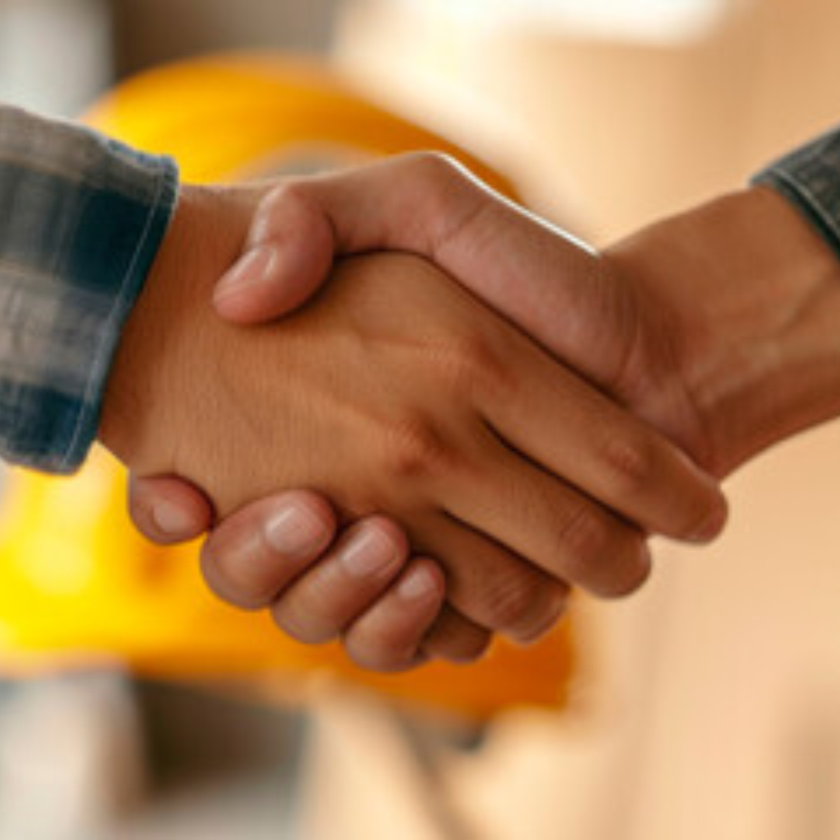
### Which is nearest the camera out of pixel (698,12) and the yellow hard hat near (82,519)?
the yellow hard hat near (82,519)

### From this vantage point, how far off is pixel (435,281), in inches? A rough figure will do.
approximately 39 in

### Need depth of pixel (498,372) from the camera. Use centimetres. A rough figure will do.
approximately 98 cm

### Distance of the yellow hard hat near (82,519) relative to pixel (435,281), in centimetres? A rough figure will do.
approximately 35 cm

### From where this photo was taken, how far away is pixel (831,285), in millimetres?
approximately 989 mm

